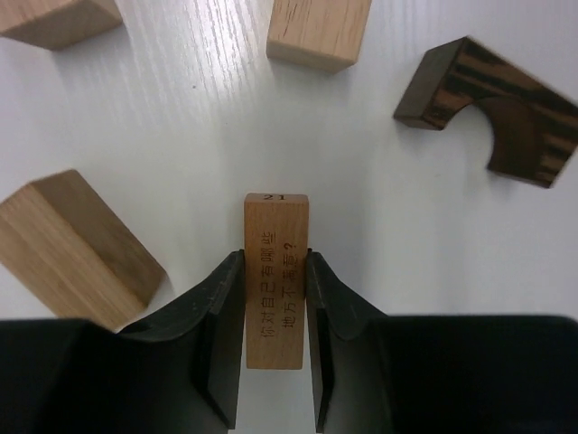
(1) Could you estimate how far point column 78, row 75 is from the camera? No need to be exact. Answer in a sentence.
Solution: The estimated depth of point column 78, row 75 from the camera is 5in.
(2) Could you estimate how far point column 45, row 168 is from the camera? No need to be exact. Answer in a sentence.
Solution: The estimated depth of point column 45, row 168 from the camera is 6in.
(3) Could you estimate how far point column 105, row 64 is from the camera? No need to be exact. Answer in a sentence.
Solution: The estimated depth of point column 105, row 64 from the camera is 5in.
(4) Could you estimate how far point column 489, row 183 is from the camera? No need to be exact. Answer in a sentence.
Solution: The estimated depth of point column 489, row 183 from the camera is 6in.
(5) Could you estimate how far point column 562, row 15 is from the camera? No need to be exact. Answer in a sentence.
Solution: The estimated depth of point column 562, row 15 from the camera is 6in.
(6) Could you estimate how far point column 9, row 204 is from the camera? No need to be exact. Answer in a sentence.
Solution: The estimated depth of point column 9, row 204 from the camera is 5in.
